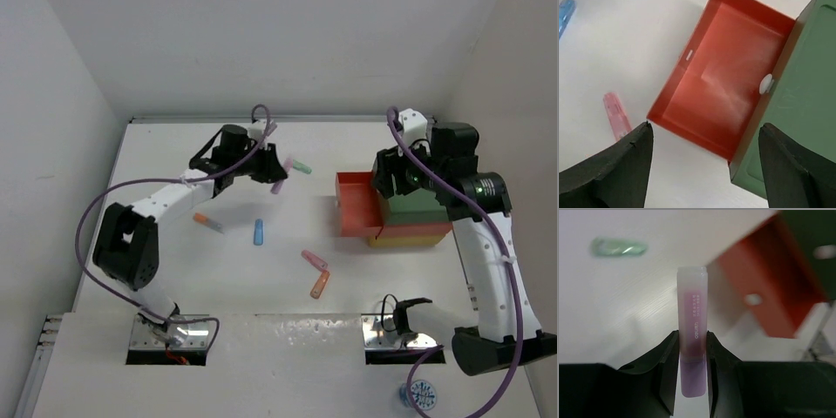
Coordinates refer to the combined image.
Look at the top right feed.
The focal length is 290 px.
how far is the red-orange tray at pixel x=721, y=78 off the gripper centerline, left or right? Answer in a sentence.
The left/right displacement of the red-orange tray at pixel x=721, y=78 relative to the tool tip is 1.8 cm to the right.

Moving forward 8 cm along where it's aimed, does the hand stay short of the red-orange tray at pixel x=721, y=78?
yes

